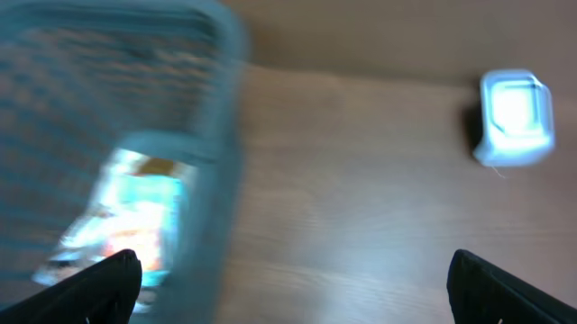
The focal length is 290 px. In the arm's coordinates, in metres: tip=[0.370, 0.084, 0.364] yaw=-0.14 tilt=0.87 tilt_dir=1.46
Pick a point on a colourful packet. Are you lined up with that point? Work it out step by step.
Colourful packet: at (135, 220)
Spot straight below the gripper: (294, 285)
Offset right in the picture ≈ -0.236 m
Offset up in the picture ≈ 0.085 m
Picture right, in the arm's axes = (cos(yaw), sin(yaw)) = (cos(-0.14), sin(-0.14)) = (0.990, -0.140)
Picture up, in the arm's axes = (-sin(yaw), cos(yaw)) = (0.140, 0.990)
Move = offset right * picture right + offset up * picture up = -0.236 * (0.990, -0.140) + 0.085 * (0.140, 0.990) = (-0.222, 0.117) m
Goal = tip + move = (0.370, 0.084) + (-0.222, 0.117) = (0.148, 0.201) m
Length of the move = sqrt((-0.222)^2 + 0.117^2) = 0.251 m
Lined up (within 0.02 m)? 0.251 >= 0.02, so no
